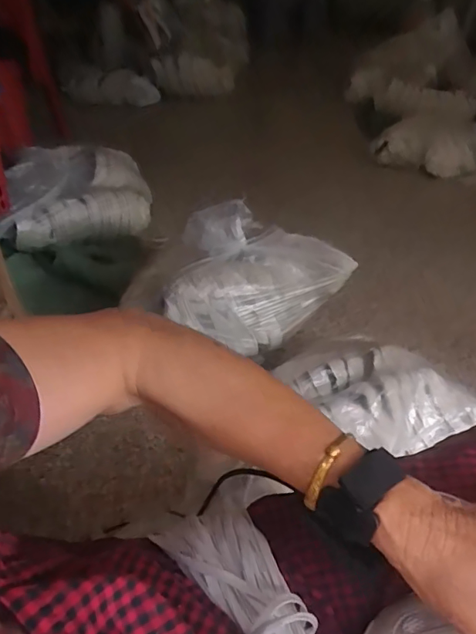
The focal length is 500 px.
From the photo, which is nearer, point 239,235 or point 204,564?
point 204,564

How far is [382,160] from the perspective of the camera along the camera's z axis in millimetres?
2000

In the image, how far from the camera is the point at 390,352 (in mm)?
871

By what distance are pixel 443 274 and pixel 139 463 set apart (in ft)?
3.280

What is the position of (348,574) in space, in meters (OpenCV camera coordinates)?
(0.086, 0.201, 0.367)

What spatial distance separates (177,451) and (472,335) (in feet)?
2.571

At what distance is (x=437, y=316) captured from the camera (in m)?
1.275

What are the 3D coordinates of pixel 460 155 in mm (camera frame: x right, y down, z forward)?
(807, -574, 1900)

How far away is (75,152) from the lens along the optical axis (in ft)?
4.644

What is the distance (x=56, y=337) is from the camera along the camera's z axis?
298mm

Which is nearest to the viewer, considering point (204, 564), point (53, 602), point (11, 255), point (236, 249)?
point (53, 602)

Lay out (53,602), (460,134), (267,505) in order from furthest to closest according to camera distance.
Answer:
(460,134)
(267,505)
(53,602)

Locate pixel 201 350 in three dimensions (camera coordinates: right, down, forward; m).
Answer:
(-0.023, 0.022, 0.314)

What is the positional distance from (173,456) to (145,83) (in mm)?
1848

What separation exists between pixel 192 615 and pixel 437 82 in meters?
2.745

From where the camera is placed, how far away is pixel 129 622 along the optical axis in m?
0.254

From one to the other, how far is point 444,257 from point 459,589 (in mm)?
1366

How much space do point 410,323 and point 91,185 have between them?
35.52 inches

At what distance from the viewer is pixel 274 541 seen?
0.392m

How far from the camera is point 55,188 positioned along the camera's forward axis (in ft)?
4.150

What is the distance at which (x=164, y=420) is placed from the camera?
95.0cm

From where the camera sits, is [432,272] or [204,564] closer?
[204,564]

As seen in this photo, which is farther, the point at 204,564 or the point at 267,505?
the point at 267,505
